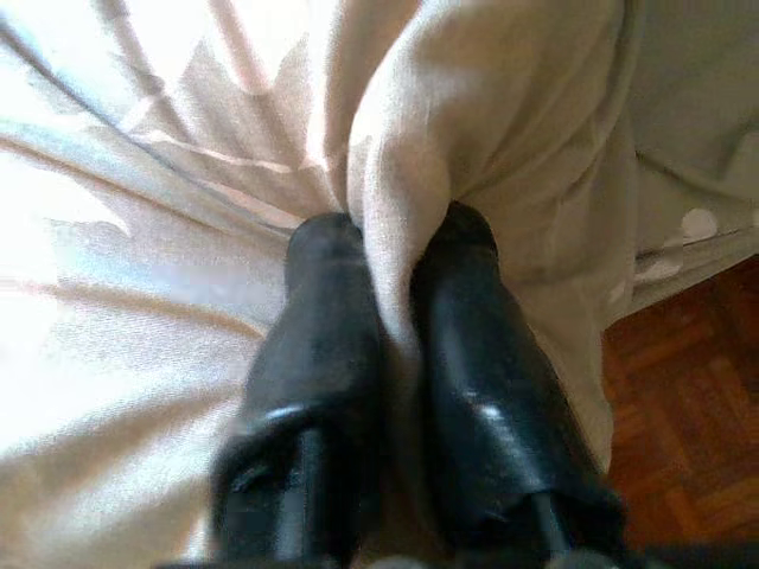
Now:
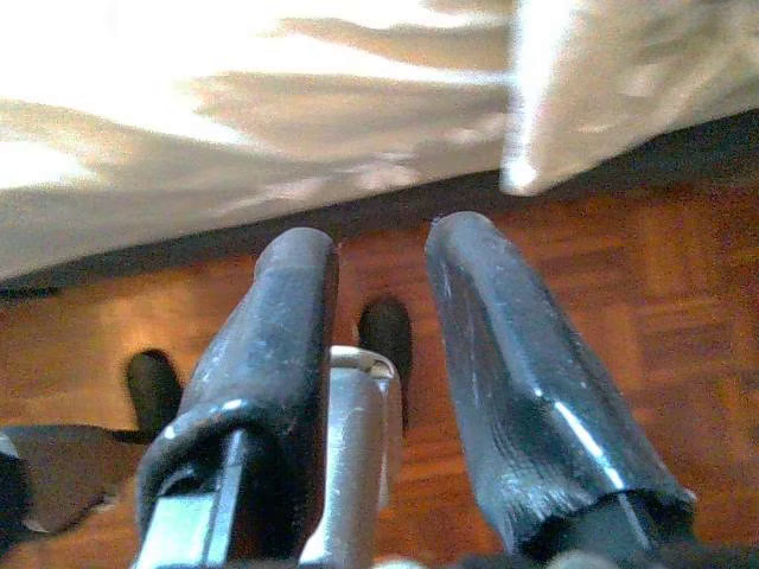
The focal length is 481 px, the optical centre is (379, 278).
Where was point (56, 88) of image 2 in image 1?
out of view
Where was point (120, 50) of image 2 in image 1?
out of view
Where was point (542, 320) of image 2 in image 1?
on the gripper
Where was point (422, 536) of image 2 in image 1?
out of view
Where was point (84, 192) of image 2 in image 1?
out of view
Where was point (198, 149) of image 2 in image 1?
out of view
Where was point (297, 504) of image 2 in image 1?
on the gripper
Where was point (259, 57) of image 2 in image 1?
out of view
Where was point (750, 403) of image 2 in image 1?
out of view
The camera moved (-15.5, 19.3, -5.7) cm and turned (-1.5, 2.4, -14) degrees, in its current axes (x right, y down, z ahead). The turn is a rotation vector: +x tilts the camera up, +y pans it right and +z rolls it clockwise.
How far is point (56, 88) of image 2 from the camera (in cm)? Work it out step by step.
Match in image 1: out of view, so can't triangulate
Depth ≈ 24.2 cm
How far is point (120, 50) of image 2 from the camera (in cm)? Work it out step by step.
Match in image 1: out of view, so can't triangulate
Depth ≈ 23.9 cm
